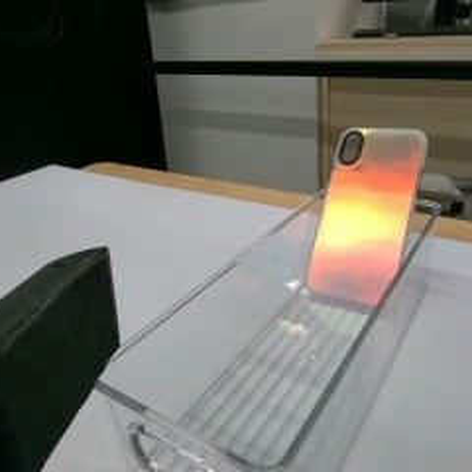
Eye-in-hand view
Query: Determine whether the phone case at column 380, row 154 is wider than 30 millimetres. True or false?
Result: True
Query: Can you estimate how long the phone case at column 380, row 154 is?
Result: 143 millimetres
